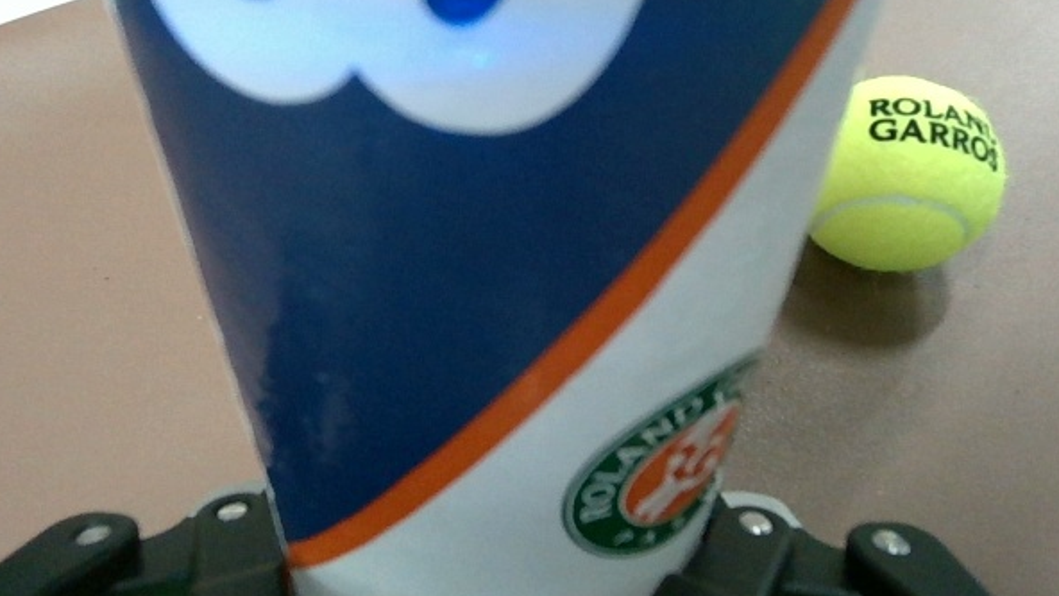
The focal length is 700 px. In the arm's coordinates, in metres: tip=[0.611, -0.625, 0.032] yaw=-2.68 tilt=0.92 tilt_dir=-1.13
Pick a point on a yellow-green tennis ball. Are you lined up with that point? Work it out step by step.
Yellow-green tennis ball: pixel (918, 169)
Spot straight below the gripper: (504, 531)
Error right in the picture ≈ 0.127 m
Error up in the picture ≈ 0.084 m
Picture right, in the arm's axes = (cos(yaw), sin(yaw)) = (cos(-2.68), sin(-2.68)) = (-0.895, -0.445)
Picture up, in the arm's axes = (-sin(yaw), cos(yaw)) = (0.445, -0.895)
Move = error right × picture right + error up × picture up = 0.127 × (-0.895, -0.445) + 0.084 × (0.445, -0.895) = (-0.076, -0.132) m
Goal = tip + move = (0.611, -0.625) + (-0.076, -0.132) = (0.535, -0.757) m
Distance to move = √((-0.076)² + (-0.132)²) = 0.152 m
Lined up (within 0.02 m)? 0.152 ≥ 0.02, so no
